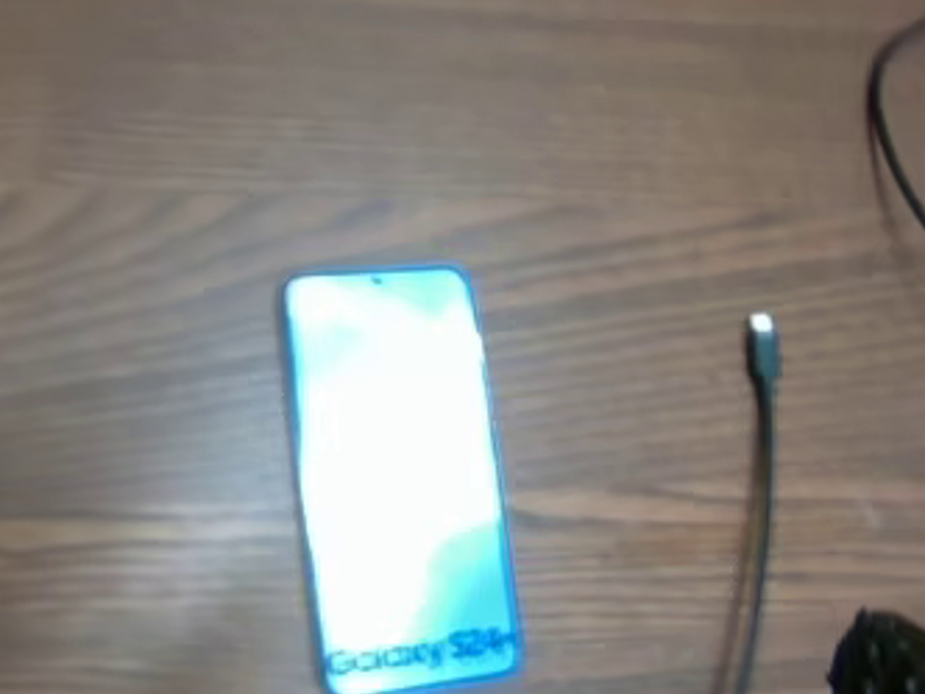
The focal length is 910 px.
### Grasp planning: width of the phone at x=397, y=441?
76mm

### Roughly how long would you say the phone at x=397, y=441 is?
156mm

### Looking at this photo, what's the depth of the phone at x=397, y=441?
343mm

